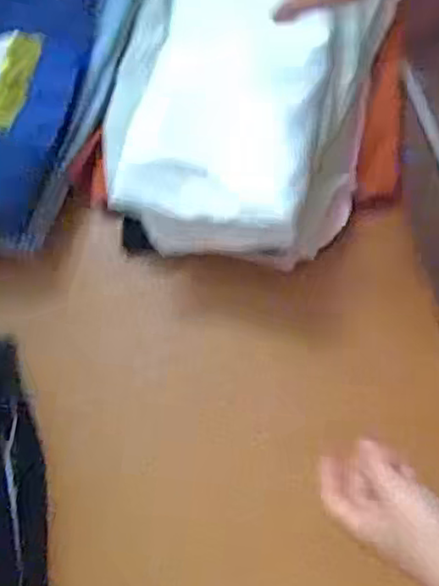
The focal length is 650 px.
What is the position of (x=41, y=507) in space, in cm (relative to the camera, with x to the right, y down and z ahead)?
(-18.3, 22.0, 69.3)

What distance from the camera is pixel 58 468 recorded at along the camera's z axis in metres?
0.70

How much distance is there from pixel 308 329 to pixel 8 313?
1.073 feet

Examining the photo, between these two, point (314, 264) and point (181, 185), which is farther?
point (314, 264)

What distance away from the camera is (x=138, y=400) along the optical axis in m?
0.70

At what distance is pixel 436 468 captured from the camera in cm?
66.3

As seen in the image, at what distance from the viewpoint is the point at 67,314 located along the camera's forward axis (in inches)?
28.18

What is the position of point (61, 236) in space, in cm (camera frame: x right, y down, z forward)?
(-17.3, -6.3, 71.1)

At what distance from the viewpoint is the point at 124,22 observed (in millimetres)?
710

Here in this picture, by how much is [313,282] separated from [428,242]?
132 mm

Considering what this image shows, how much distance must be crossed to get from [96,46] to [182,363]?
1.184 ft

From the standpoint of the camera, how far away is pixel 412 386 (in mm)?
684

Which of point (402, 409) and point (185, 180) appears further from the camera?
point (402, 409)

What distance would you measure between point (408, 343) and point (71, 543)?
402 mm

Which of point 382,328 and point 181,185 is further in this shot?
point 382,328

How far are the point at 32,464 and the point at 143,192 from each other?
312 millimetres

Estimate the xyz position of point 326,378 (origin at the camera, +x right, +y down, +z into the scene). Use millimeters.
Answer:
(111, 88, 687)

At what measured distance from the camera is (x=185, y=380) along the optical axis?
697 mm

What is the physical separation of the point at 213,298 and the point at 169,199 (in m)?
0.13

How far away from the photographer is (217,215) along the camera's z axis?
1.954 ft

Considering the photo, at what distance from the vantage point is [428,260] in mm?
697
